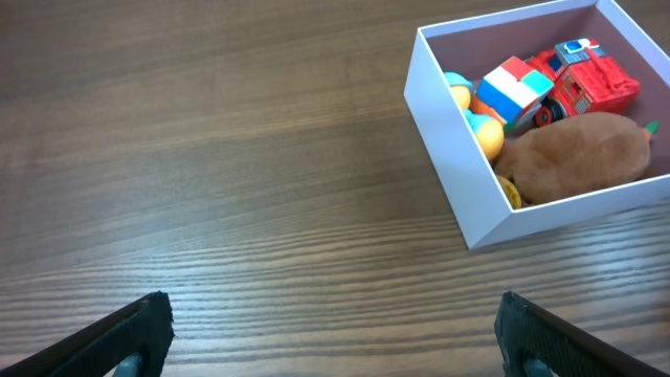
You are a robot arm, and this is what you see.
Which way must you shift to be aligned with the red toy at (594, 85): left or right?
right
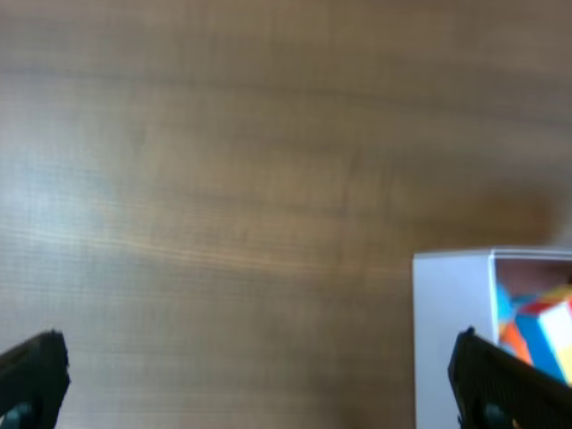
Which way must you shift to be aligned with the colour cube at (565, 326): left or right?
right
